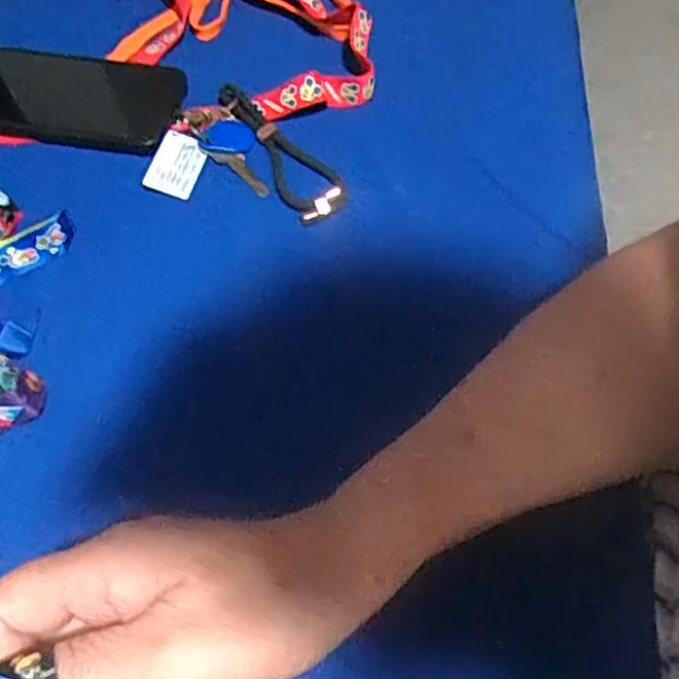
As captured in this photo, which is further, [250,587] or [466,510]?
[466,510]

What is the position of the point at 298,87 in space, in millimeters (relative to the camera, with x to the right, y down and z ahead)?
(-28, -170, 461)

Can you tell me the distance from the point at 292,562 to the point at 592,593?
171mm

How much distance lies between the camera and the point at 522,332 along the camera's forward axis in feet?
1.006

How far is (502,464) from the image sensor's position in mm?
272

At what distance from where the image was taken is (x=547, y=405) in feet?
0.921

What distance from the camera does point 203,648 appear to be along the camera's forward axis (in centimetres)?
20.8

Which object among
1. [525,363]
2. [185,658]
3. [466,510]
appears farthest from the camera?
[525,363]

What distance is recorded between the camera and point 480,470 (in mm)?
268

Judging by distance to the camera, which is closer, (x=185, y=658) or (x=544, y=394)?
(x=185, y=658)

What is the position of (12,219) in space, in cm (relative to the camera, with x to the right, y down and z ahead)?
(-20.3, -7.4, 42.2)

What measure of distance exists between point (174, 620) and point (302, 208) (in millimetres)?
278

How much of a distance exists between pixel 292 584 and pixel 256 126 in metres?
0.334

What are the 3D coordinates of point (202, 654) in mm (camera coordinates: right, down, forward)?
(-42, 97, 208)

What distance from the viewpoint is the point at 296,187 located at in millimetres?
438

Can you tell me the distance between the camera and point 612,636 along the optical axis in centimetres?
30.9

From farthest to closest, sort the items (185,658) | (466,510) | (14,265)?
(14,265), (466,510), (185,658)

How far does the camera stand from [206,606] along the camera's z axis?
8.39 inches

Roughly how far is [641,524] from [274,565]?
211 mm

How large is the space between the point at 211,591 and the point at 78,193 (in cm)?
30.8

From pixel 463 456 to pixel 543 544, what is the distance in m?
0.107

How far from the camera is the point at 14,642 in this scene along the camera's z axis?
0.229m

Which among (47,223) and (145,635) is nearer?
(145,635)
